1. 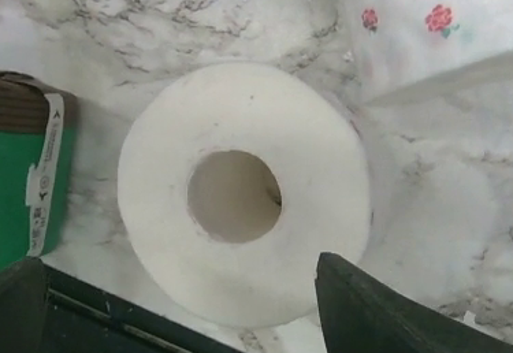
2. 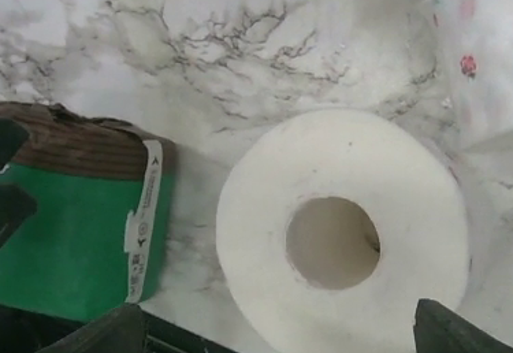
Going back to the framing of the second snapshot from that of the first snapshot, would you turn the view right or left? left
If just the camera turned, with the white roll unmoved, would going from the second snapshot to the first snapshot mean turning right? yes
